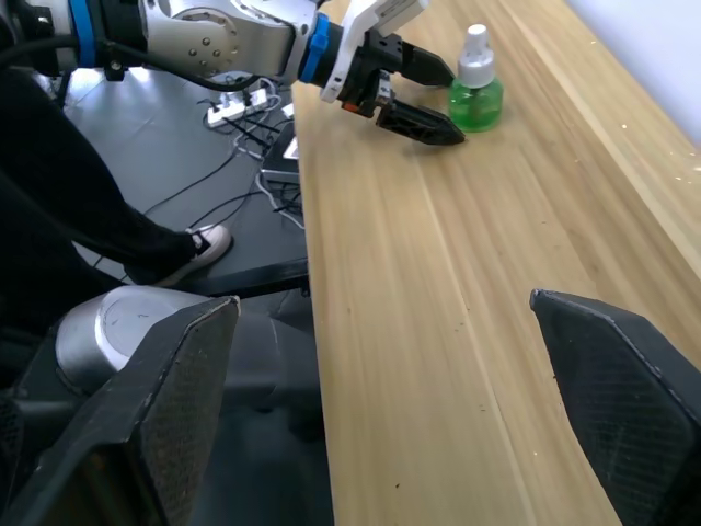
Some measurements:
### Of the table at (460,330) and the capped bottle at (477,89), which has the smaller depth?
the table

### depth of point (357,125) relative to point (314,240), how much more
6.2 cm

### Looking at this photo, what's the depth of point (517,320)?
25.3 cm

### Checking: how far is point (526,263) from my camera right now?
27.1 cm

